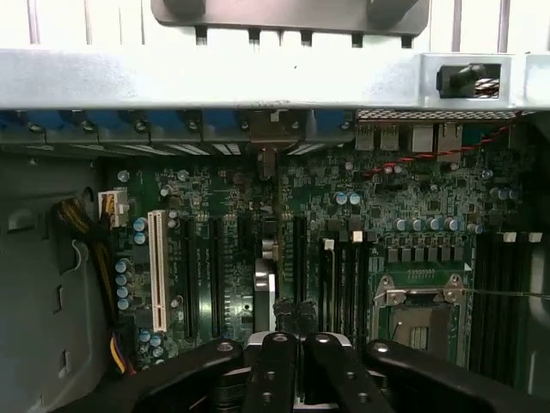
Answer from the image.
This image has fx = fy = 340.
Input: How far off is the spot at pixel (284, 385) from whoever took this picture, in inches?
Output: 3.1 inches.
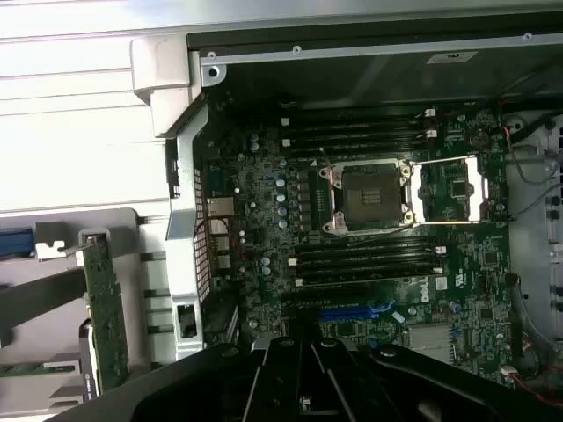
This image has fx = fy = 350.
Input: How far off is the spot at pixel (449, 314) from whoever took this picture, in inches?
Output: 14.1 inches.
